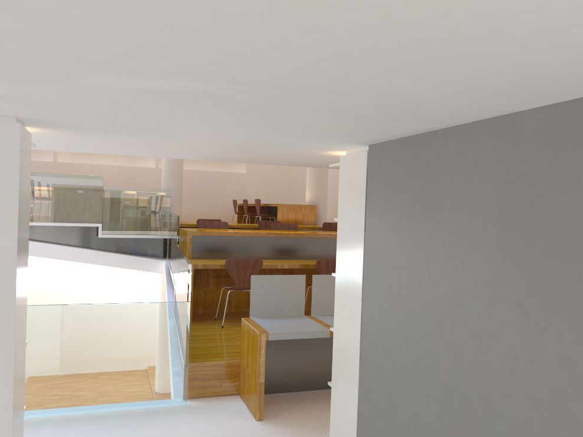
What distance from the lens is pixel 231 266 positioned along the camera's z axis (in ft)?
17.1

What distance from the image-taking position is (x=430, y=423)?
7.11 ft

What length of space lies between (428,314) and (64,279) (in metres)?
11.3

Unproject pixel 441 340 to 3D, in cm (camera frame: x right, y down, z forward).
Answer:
(60, 49, 211)

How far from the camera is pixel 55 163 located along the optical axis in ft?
38.1

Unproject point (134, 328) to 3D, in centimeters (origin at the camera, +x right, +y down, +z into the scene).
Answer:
(-112, 78, 374)

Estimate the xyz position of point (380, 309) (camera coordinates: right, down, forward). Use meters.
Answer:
(0.44, 0.45, 2.58)

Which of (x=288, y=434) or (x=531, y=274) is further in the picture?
(x=288, y=434)

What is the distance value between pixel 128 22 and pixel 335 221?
40.7 ft

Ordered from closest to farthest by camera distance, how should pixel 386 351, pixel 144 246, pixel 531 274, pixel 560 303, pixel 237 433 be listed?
pixel 560 303
pixel 531 274
pixel 386 351
pixel 237 433
pixel 144 246

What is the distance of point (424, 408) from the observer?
221 cm

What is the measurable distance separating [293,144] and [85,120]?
3.49ft

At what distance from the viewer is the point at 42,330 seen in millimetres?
3545

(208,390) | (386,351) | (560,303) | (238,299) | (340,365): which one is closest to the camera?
(560,303)

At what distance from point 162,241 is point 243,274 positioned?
4.19 m

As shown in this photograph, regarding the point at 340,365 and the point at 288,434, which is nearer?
the point at 340,365

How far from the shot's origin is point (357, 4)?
2.93ft

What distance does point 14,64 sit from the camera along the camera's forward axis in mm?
1369

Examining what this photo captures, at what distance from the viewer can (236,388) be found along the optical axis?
412 cm

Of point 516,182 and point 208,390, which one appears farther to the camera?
point 208,390

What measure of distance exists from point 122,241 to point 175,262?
10.7ft

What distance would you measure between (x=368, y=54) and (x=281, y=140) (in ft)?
5.06

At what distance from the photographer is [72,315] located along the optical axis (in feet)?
11.8
